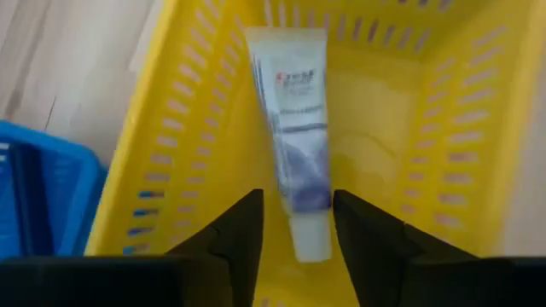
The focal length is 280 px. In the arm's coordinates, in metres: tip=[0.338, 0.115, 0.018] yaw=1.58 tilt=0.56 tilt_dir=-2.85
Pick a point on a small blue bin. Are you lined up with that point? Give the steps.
Small blue bin: pixel (72, 171)
Spot straight below the gripper: (300, 204)
Error right in the image ~ -0.128 m
Error up in the image ~ 0.018 m
Image right, in the arm's axes = (cos(yaw), sin(yaw)) = (cos(1.58), sin(1.58)) = (-0.009, 1.000)
Image up, in the arm's axes = (-sin(yaw), cos(yaw)) = (-1.000, -0.009)
Move = error right * image right + error up * image up = -0.128 * (-0.009, 1.000) + 0.018 * (-1.000, -0.009) = (-0.017, -0.128) m
Goal = tip + move = (0.338, 0.115) + (-0.017, -0.128) = (0.321, -0.013) m
Length of the move = sqrt((-0.017)**2 + (-0.128)**2) = 0.129 m
Lined up (within 0.02 m)? 0.129 >= 0.02, so no
